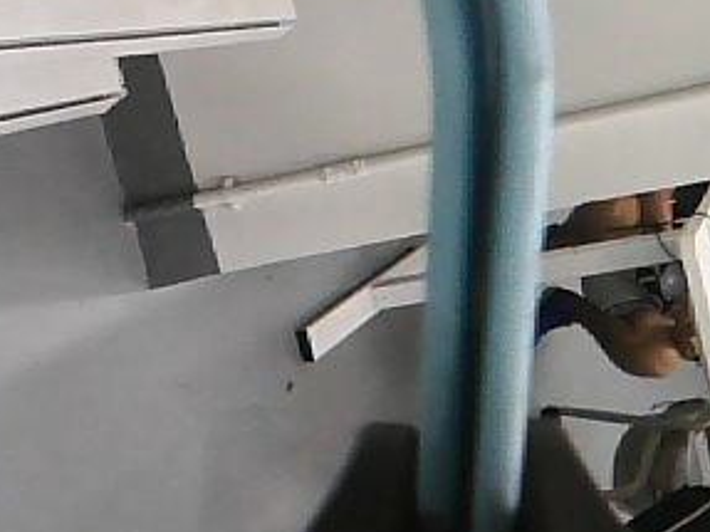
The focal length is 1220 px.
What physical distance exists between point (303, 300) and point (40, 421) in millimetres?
697

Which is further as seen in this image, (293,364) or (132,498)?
(293,364)

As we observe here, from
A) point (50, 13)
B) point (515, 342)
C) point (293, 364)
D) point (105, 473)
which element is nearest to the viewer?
point (515, 342)

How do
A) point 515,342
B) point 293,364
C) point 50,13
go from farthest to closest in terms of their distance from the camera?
point 293,364, point 50,13, point 515,342

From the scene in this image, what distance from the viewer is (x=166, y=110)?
5.423 ft

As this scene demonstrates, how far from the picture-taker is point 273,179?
5.349 feet

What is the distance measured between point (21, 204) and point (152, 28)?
52.3 cm

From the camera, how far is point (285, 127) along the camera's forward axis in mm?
1593

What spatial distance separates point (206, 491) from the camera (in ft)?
5.973

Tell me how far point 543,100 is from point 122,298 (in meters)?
1.646

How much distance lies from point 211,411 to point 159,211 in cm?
33.7

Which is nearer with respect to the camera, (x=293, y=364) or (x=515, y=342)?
(x=515, y=342)

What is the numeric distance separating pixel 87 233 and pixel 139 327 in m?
0.157

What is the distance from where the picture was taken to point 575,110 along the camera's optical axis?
1443mm

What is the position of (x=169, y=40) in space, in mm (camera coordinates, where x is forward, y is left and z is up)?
(1144, 170, 209)

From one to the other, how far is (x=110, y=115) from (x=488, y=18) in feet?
5.386

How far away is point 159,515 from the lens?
1.714 m

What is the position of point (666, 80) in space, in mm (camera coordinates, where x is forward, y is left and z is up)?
(1400, -368, 218)

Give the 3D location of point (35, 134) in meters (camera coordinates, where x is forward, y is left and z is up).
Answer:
(1.593, 0.401, 0.168)

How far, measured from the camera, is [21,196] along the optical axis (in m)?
1.554

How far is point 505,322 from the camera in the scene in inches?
3.76

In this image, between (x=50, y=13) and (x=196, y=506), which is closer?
(x=50, y=13)

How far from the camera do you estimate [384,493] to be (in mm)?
96
